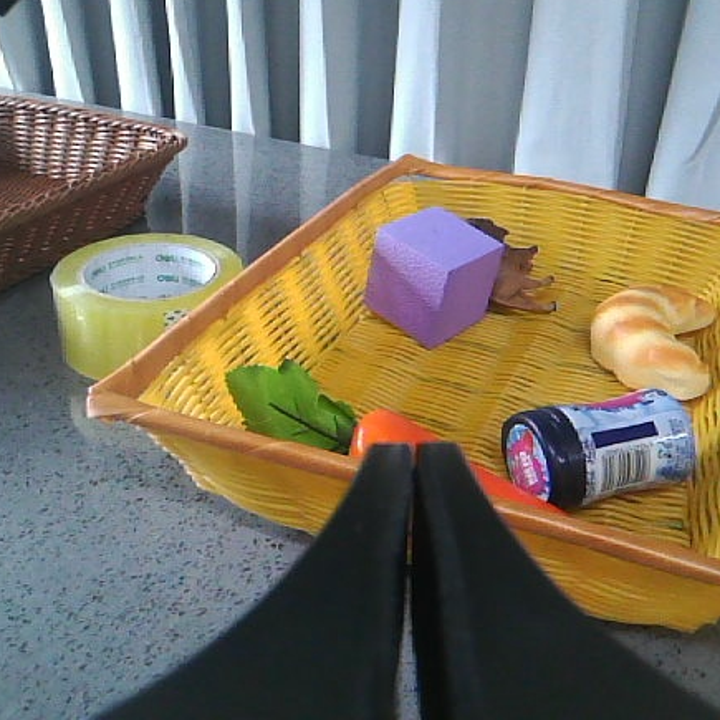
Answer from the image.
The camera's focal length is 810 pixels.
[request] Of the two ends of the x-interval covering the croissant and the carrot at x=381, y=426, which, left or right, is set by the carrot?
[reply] left
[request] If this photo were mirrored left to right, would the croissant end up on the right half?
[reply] no
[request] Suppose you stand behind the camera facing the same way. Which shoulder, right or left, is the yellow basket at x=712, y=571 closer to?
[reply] right
